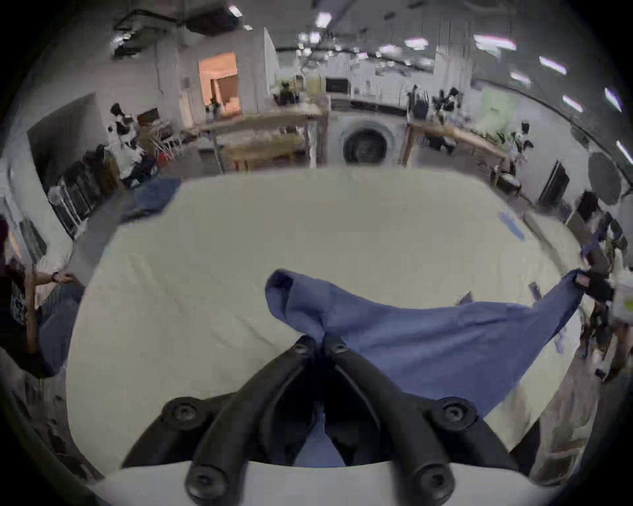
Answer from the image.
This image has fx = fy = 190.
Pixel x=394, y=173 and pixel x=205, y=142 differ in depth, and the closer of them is pixel x=394, y=173.
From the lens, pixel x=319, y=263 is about 17 inches away.
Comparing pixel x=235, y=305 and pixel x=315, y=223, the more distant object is pixel x=315, y=223.
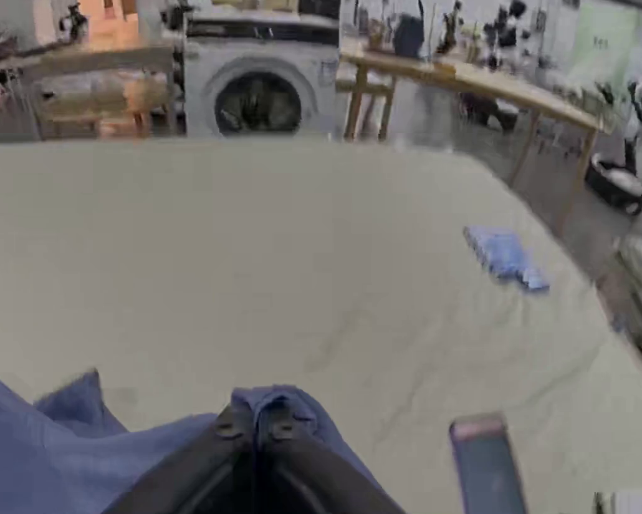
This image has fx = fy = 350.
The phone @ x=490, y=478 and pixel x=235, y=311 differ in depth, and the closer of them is the phone @ x=490, y=478.
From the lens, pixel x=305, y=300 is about 19 inches away.
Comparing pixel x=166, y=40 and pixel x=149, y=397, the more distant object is pixel x=166, y=40.
